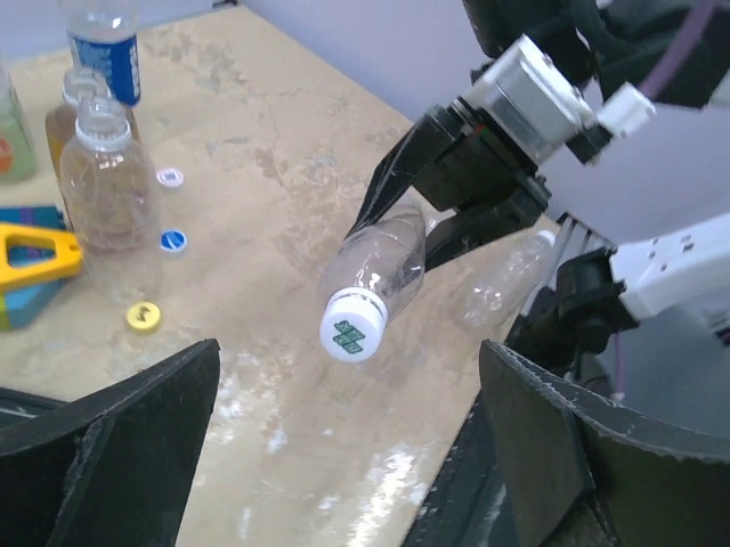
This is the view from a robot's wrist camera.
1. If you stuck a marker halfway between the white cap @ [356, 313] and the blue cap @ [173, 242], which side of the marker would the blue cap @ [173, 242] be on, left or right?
left
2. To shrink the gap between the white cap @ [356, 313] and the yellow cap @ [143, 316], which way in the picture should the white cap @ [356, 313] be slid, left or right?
left
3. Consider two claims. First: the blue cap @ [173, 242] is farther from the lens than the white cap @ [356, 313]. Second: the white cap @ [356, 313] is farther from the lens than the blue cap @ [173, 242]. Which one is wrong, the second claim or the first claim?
the second claim
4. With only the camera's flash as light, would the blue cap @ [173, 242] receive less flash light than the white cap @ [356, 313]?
yes
